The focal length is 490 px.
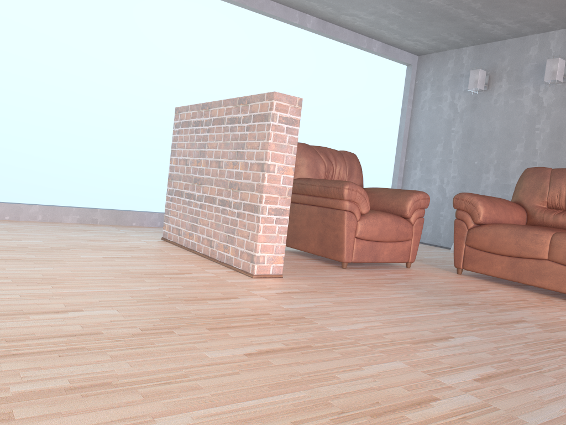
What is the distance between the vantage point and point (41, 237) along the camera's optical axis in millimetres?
3342

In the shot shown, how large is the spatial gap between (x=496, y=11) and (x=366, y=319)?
399cm

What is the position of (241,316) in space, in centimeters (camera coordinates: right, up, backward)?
(-17, -42, -197)

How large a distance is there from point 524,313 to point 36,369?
95.5 inches

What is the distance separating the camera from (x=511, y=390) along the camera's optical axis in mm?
1506

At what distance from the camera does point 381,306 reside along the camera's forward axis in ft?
8.05

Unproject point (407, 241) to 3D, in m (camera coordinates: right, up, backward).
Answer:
(0.98, -0.23, -3.86)

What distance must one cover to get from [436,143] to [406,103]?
0.73 meters

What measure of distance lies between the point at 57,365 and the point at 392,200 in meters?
3.07

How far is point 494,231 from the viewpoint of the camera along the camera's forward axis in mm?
3644

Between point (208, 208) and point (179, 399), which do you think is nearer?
point (179, 399)

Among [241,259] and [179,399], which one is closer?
[179,399]

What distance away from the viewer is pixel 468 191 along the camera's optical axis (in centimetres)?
583

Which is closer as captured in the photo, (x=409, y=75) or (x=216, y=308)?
(x=216, y=308)

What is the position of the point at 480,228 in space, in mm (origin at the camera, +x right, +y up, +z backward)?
(1507, -125, -3749)

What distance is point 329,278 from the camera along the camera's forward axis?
3.08 metres

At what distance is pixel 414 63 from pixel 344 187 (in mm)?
3874

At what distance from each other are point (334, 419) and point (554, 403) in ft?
2.38

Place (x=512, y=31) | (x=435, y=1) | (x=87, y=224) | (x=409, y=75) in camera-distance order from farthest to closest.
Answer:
1. (x=409, y=75)
2. (x=512, y=31)
3. (x=435, y=1)
4. (x=87, y=224)

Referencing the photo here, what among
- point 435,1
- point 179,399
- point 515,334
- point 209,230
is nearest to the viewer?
point 179,399

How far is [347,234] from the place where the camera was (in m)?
3.45

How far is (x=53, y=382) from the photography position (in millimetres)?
1204

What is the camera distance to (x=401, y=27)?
5570 millimetres
